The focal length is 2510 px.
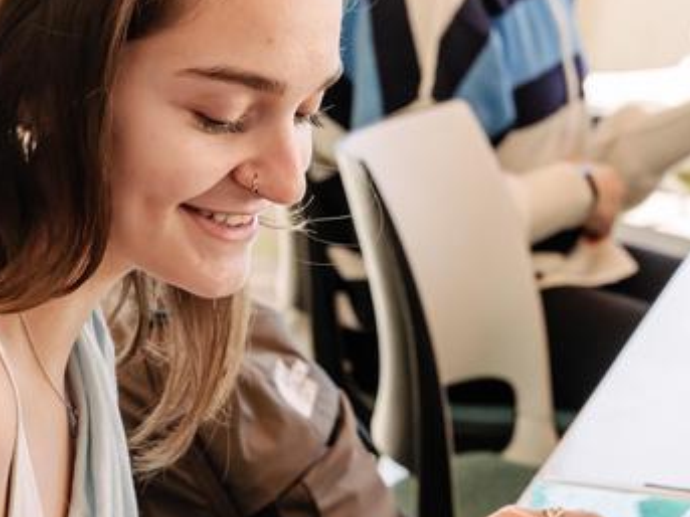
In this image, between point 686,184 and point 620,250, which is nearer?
point 620,250

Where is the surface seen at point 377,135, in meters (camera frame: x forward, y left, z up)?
(3.02, -0.04, 0.15)

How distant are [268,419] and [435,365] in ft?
2.78

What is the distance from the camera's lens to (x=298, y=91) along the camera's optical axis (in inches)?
61.3

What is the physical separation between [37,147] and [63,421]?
223 mm

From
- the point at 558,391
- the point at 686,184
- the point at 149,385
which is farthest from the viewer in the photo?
the point at 686,184

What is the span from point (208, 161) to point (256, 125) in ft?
0.14

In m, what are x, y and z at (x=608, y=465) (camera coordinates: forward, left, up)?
(2.26, -0.24, -0.19)

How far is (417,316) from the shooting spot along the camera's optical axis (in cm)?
292

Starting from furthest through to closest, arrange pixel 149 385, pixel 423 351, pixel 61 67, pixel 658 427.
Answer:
pixel 423 351 > pixel 658 427 > pixel 149 385 > pixel 61 67

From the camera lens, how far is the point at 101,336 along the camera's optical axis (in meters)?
1.76

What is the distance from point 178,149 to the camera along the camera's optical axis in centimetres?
152

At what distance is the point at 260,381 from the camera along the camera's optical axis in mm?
2110

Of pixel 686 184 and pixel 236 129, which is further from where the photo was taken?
pixel 686 184

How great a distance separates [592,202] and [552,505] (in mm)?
1846

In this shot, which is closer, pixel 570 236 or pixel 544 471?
pixel 544 471

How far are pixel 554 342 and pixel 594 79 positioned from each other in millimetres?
5019

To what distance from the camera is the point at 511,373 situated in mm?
3286

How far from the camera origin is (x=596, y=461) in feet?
7.47

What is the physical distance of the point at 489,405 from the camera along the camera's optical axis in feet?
10.9

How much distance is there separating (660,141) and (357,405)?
0.68 m

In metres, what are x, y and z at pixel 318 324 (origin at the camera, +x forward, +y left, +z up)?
(3.34, 0.04, -0.09)

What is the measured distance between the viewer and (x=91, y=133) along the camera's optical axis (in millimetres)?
1480
